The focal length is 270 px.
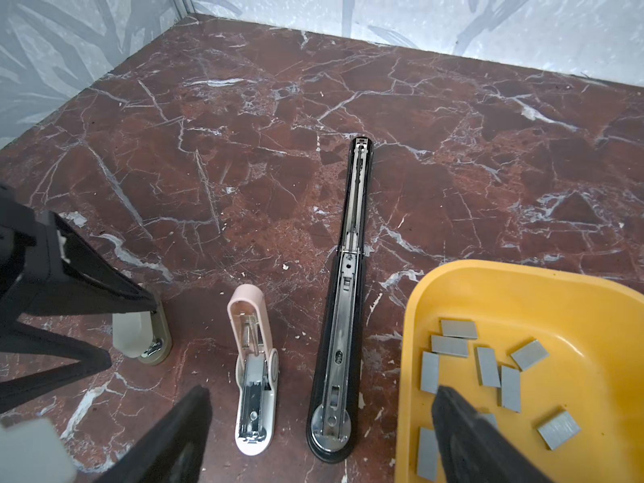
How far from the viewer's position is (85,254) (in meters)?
0.169

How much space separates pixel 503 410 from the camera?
19.7cm

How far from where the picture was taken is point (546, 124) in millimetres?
344

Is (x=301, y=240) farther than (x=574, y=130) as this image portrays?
No

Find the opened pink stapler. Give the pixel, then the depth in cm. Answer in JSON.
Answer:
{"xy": [254, 376], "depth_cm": 20.4}

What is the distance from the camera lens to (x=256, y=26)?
0.534 meters

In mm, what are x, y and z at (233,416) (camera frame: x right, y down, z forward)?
(-69, 127, 209)

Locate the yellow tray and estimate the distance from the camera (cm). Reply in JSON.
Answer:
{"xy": [569, 293], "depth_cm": 18.6}

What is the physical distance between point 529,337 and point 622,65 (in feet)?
1.412

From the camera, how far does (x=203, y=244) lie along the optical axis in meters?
0.290

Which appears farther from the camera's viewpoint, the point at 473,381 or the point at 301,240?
the point at 301,240

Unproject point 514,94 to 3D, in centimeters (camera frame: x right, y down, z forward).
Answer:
(26.3, -18.8, 37.7)

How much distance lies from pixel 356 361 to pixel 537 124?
0.359 m

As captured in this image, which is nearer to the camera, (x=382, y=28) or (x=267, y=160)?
(x=267, y=160)

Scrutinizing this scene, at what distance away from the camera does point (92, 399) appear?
221 millimetres

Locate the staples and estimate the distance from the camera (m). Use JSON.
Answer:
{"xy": [488, 368], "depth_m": 0.206}

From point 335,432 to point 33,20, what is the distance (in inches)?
27.43

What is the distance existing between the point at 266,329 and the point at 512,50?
53.1 centimetres

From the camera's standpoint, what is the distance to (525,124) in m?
0.347

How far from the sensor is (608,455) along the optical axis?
0.181 metres
